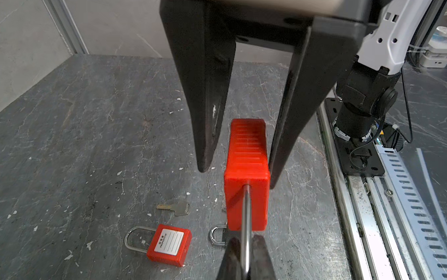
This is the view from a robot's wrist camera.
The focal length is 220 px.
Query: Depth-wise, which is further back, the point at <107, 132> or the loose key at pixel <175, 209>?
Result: The point at <107, 132> is further.
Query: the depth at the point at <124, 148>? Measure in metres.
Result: 0.452 m from the camera.
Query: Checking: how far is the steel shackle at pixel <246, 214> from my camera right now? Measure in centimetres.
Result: It's roughly 9.2 cm from the lens.
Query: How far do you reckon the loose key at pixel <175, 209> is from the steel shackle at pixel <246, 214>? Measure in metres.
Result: Just about 0.287 m.
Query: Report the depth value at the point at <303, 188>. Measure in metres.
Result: I'd estimate 0.364 m.
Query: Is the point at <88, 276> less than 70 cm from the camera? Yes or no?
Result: yes
